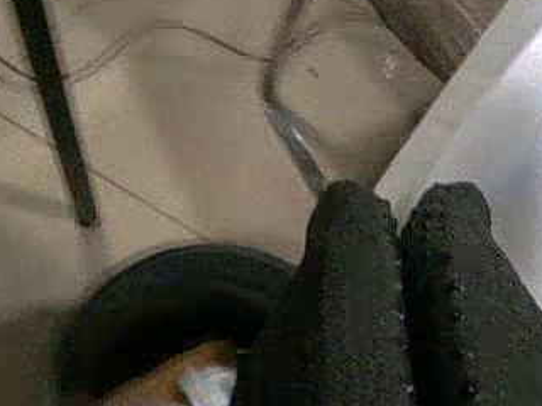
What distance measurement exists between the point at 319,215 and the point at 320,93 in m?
0.99

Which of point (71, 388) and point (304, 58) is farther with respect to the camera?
point (304, 58)

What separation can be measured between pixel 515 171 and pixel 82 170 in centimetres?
73.4

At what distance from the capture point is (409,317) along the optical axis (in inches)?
2.84

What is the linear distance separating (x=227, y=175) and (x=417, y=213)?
0.88m

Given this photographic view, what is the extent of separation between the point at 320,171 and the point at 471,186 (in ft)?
2.93

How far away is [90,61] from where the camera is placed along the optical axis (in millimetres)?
1043

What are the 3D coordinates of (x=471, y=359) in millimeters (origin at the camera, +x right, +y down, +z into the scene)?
(18, 14, 61)

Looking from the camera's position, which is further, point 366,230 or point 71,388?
point 71,388

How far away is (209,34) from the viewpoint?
1.10m

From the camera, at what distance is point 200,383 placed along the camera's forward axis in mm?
720

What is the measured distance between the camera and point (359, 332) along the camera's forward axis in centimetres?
6.4

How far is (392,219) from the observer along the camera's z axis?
0.09 m

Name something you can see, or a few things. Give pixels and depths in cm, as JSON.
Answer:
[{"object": "thin black table leg", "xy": [34, 46], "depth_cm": 63.5}]

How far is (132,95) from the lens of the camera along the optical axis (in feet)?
3.34

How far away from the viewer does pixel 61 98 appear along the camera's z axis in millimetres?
709

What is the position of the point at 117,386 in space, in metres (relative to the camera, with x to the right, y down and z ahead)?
(-0.153, 0.184, 0.726)

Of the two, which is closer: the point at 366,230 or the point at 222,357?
the point at 366,230
